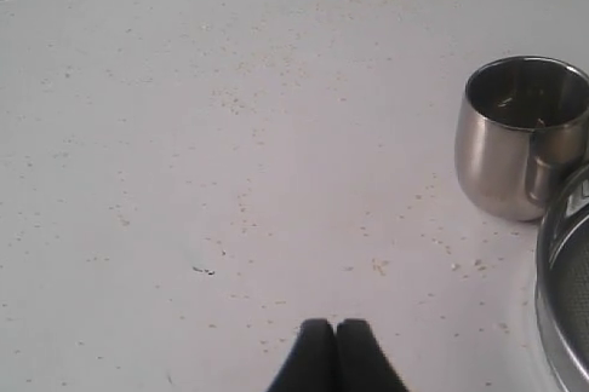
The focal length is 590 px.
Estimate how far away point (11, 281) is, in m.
0.38
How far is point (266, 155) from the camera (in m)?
0.44
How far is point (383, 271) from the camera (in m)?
0.35
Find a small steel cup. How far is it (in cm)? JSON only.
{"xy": [525, 131], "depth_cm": 30.6}
